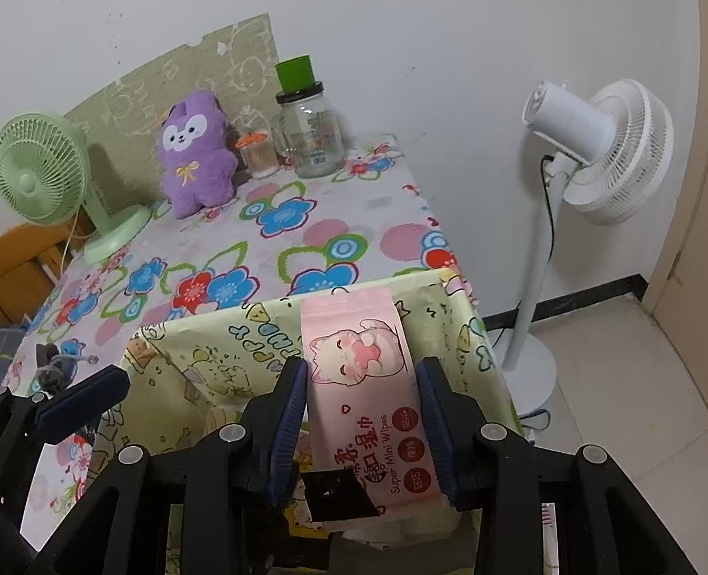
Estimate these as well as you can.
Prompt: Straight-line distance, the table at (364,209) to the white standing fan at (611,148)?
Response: 17.0 in

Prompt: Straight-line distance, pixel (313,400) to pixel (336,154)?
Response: 17.9 in

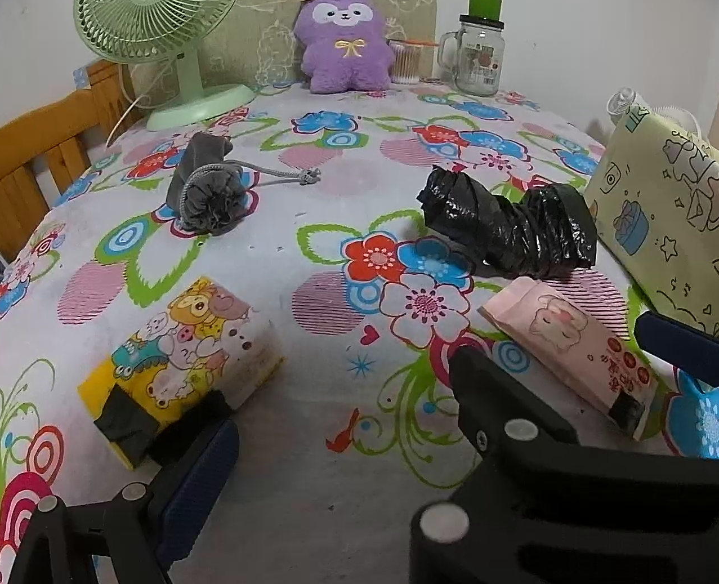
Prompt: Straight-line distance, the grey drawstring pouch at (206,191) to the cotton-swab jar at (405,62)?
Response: 18.7 in

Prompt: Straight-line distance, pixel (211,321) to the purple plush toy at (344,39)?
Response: 18.9 in

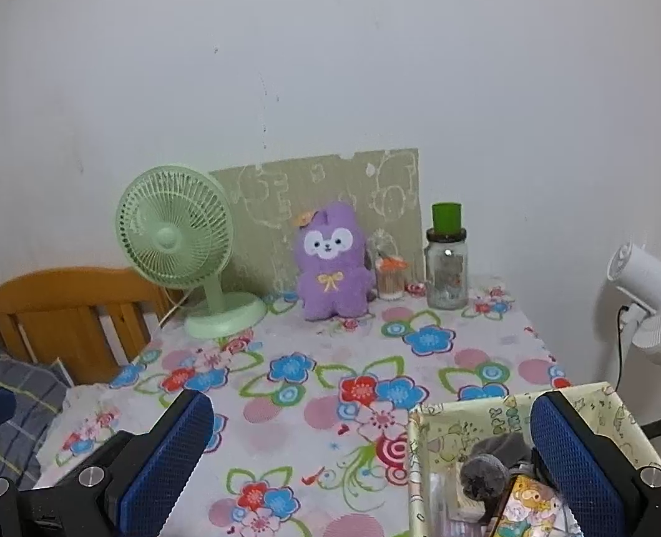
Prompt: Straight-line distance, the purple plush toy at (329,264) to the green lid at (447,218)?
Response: 8.8 in

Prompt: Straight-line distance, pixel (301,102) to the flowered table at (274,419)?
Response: 22.7 in

